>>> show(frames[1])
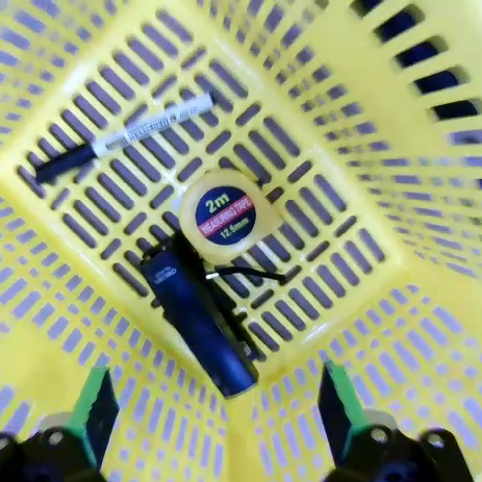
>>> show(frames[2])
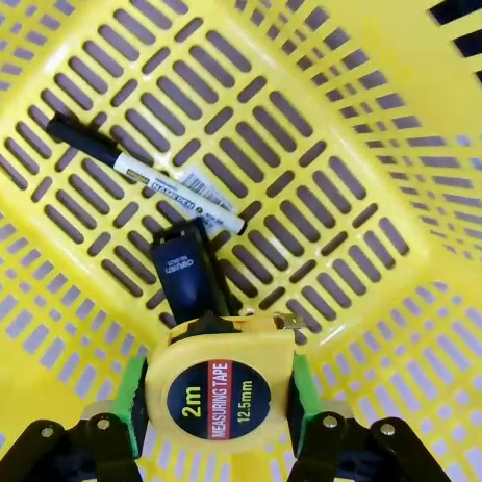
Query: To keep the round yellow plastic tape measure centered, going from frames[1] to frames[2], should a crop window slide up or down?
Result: down
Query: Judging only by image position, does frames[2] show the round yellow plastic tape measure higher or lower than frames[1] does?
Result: lower
